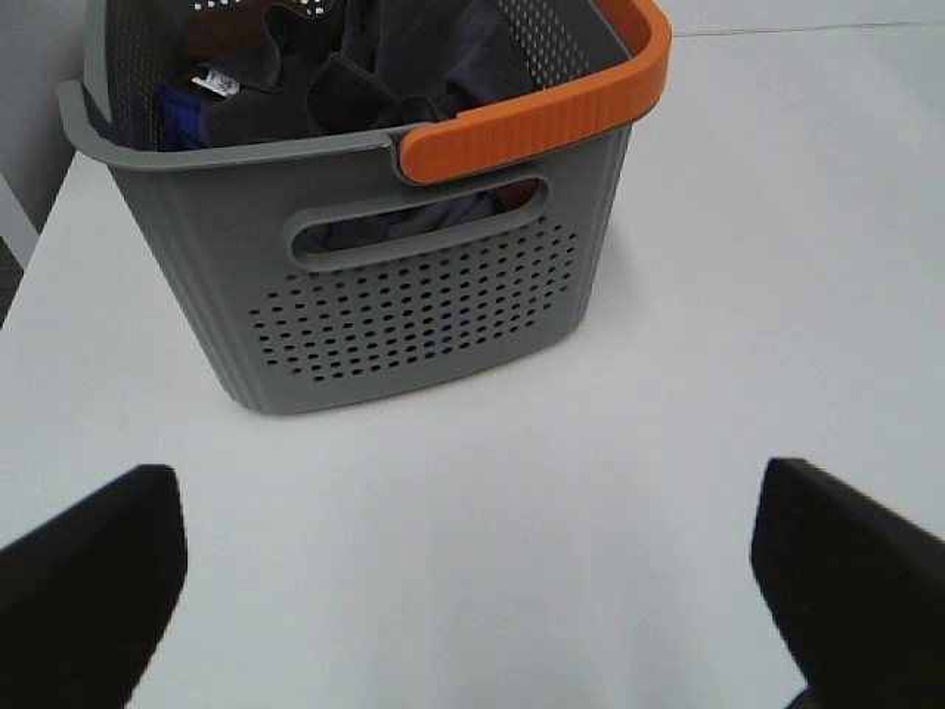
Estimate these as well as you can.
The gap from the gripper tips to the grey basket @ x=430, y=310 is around 25.8 centimeters.
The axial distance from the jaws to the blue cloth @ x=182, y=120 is 40.4 centimeters.
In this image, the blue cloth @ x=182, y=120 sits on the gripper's left.
